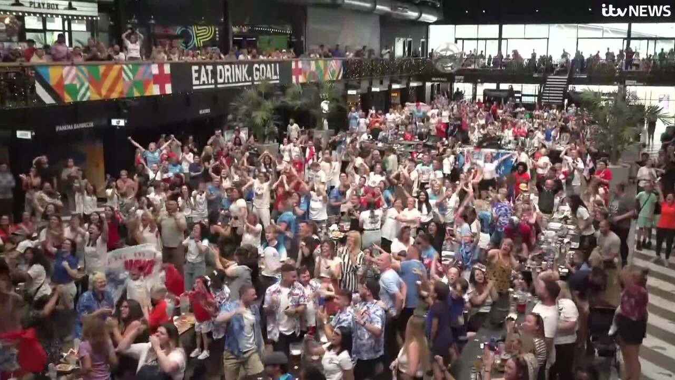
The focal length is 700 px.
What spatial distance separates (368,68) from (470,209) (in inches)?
932

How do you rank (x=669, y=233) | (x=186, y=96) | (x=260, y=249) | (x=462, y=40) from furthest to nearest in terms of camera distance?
(x=462, y=40)
(x=186, y=96)
(x=669, y=233)
(x=260, y=249)

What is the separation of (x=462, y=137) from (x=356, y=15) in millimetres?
15610

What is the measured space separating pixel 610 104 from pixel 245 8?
682 inches

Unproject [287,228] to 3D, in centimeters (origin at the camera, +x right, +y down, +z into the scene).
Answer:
(-74, 57, 1024)

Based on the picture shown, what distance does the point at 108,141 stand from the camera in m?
19.1

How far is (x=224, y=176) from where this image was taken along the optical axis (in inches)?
517

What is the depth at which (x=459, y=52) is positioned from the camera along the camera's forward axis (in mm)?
13545

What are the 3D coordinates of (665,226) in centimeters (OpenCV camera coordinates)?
(602, 66, 1283)

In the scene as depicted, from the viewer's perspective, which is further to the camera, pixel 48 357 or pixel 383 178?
pixel 383 178

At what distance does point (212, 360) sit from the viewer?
28.4 ft

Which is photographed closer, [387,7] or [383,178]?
[383,178]

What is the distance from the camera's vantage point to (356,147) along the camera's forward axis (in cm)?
1764

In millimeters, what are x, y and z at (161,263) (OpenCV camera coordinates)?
(-2165, 904, 8587)

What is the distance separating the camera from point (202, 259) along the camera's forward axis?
9.54m

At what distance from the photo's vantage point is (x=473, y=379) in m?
7.39

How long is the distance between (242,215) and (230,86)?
469 inches

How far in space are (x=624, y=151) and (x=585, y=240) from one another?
954 cm

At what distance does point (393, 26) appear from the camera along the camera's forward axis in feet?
149

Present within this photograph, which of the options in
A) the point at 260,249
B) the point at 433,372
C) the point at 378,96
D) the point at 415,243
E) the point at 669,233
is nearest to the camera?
the point at 433,372

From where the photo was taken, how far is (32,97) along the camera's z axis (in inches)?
580

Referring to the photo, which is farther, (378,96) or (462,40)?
(462,40)

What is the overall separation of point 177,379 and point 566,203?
8.52 m
